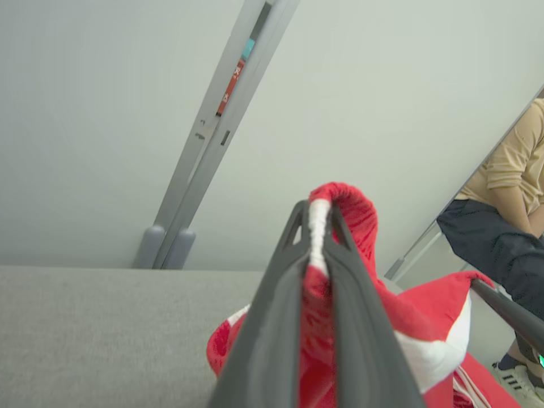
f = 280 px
The distance from the camera to the spot at pixel [468, 175] is one hundred four centimetres.
Between the spot at pixel [466, 147] and the spot at pixel [134, 207], the one more in the foreground is the spot at pixel [134, 207].
Of the spot at pixel [495, 198] and the spot at pixel [333, 29], the one sitting further away is the spot at pixel [495, 198].
From the lens, the spot at pixel [249, 50] is about fifty centimetres away.
